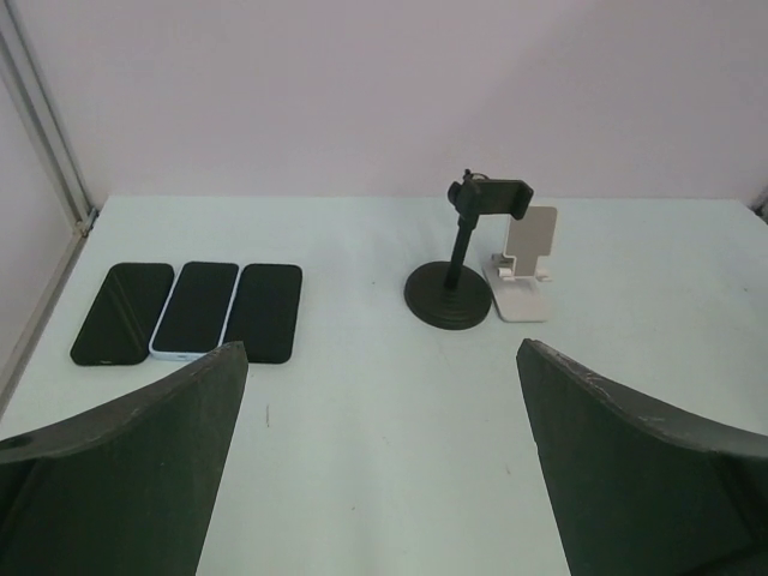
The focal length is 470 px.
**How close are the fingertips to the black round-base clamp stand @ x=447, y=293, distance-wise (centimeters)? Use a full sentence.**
Measured from the fingertips, the black round-base clamp stand @ x=447, y=293 is 44.5 centimeters away.

